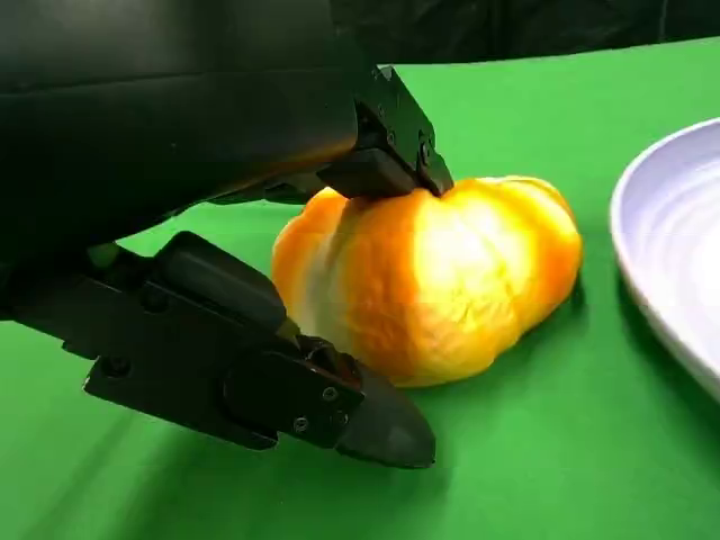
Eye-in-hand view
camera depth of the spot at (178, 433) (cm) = 14
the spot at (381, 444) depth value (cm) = 10
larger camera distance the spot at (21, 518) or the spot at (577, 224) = spot at (577, 224)
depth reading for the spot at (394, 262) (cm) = 12
